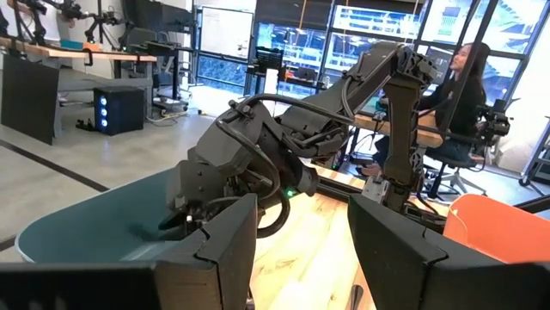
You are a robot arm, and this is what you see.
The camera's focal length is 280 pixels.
| depth reading for the spot at (x=34, y=145) | 241 cm |
| distance from camera to the spot at (x=293, y=278) | 45 cm |
| the spot at (x=120, y=139) camera distance | 286 cm |
| the spot at (x=383, y=278) distance from lens | 8 cm |
| distance camera to the spot at (x=194, y=89) | 517 cm |
| distance from camera to the spot at (x=219, y=143) | 26 cm |
